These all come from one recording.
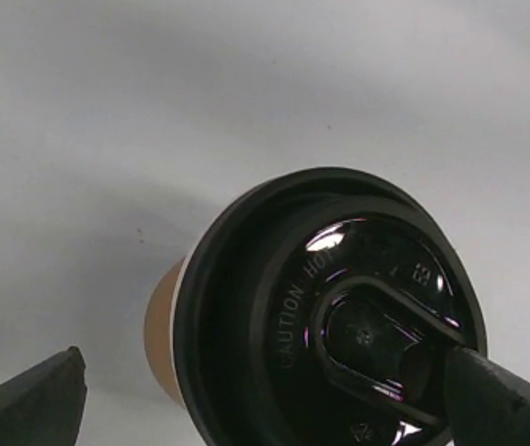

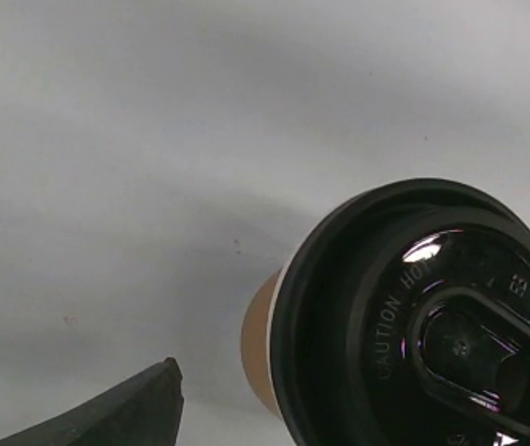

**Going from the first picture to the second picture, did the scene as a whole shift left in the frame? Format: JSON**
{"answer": "no"}

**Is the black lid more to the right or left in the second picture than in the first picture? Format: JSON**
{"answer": "right"}

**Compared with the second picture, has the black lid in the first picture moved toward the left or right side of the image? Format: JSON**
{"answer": "left"}

